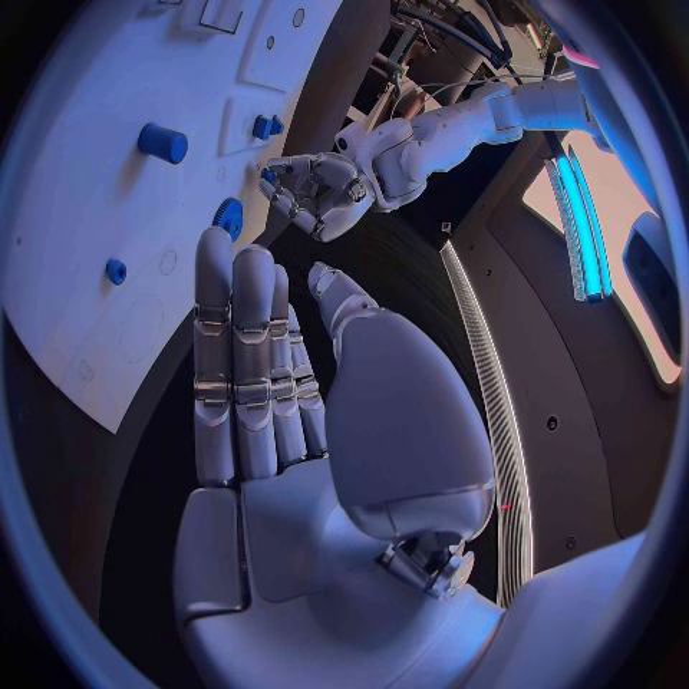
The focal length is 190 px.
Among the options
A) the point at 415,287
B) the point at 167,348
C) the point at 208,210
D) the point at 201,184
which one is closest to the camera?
the point at 201,184

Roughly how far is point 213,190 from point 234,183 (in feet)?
0.140

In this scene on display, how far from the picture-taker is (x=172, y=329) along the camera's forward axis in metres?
0.196

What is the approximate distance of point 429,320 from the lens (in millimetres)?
1627

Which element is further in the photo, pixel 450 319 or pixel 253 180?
pixel 450 319

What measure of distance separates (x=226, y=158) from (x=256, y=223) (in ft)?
0.576

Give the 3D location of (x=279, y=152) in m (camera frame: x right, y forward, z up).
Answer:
(-0.102, 0.256, 0.259)

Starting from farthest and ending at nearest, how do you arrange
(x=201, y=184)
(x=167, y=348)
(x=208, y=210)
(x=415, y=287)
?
(x=415, y=287), (x=167, y=348), (x=208, y=210), (x=201, y=184)

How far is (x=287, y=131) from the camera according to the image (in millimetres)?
240

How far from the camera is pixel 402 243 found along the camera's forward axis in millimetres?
2042

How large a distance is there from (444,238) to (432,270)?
1.048 metres

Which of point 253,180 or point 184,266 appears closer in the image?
point 184,266

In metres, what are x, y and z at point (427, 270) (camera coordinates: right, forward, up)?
(1.037, 2.087, 0.699)

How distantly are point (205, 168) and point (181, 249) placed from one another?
0.241ft

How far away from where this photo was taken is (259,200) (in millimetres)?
288

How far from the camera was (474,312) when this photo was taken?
1964 mm

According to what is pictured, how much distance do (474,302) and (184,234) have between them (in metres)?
2.596

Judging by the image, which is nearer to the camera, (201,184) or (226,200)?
(201,184)

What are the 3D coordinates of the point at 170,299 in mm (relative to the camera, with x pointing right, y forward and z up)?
(-196, 171, 42)

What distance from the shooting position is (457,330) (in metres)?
1.878

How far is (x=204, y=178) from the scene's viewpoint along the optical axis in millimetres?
143

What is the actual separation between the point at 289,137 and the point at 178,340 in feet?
1.117

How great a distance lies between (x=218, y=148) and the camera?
137mm
